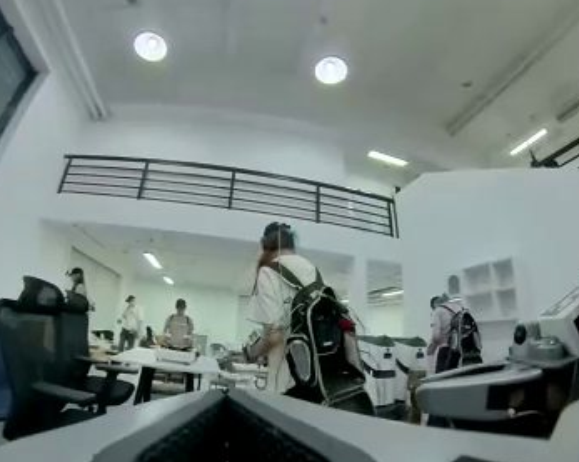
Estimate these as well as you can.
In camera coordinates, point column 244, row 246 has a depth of 3.9 metres.
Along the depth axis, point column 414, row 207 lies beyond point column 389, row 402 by 1.5 metres.
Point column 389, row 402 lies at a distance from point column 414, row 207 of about 2.9 metres.
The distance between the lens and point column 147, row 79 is 3.7 metres.
